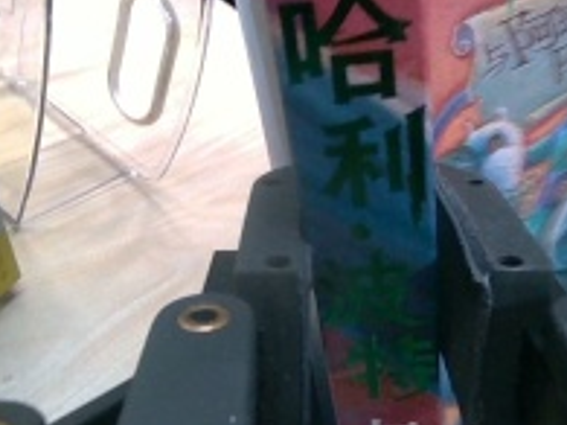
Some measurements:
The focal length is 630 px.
Which lies at the greater depth: the surface at column 553, row 48 or the surface at column 411, row 283?
the surface at column 553, row 48

Quick one: depth of the surface at column 1, row 199? No need to be exact.
13 inches

Ranking the surface at column 382, row 371 and the surface at column 478, row 13 by distance from the camera, which comes out farther?
the surface at column 478, row 13

Is the surface at column 504, row 371 farther from the camera than the surface at column 484, row 106, or is it the other way around?
the surface at column 484, row 106

